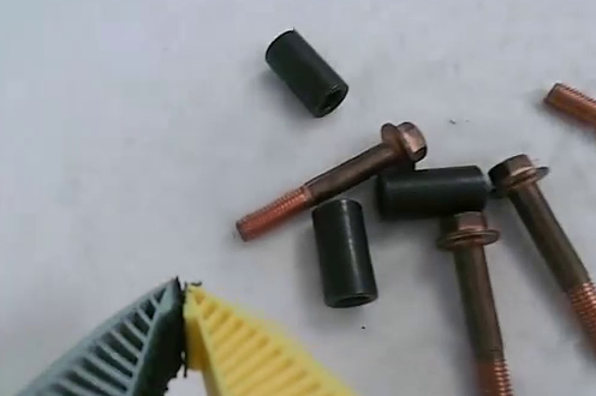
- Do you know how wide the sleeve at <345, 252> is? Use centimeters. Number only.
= 1.7
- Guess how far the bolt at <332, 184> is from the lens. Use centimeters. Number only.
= 20.0
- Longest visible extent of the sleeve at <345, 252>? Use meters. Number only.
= 0.038
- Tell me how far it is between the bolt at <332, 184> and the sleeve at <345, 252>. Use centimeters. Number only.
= 3.0
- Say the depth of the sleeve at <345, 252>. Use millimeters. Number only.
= 182
